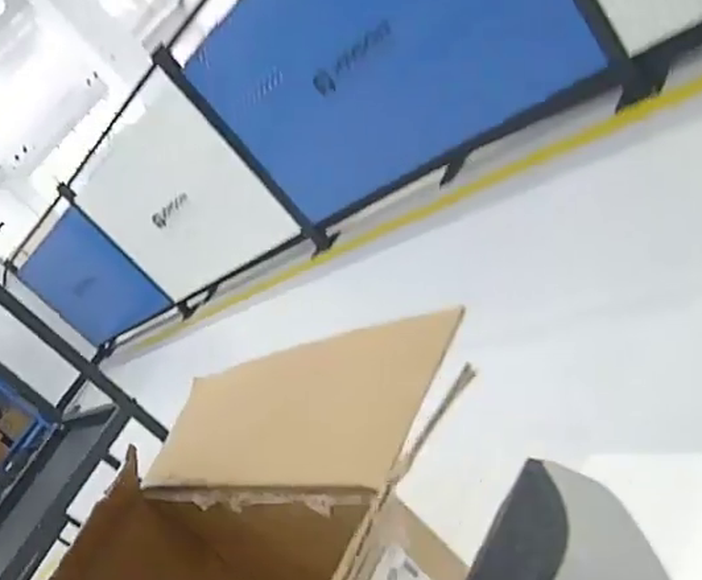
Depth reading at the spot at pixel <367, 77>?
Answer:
approximately 9 ft
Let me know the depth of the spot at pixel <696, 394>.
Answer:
approximately 4 ft
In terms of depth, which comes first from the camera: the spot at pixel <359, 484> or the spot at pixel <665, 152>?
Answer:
the spot at pixel <359, 484>
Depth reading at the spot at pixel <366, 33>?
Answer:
approximately 8 ft
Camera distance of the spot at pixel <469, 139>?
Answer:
approximately 9 ft
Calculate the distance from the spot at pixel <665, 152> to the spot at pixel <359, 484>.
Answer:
approximately 6 ft
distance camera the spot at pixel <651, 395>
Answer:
approximately 4 ft
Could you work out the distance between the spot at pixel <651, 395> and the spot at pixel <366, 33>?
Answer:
approximately 6 ft
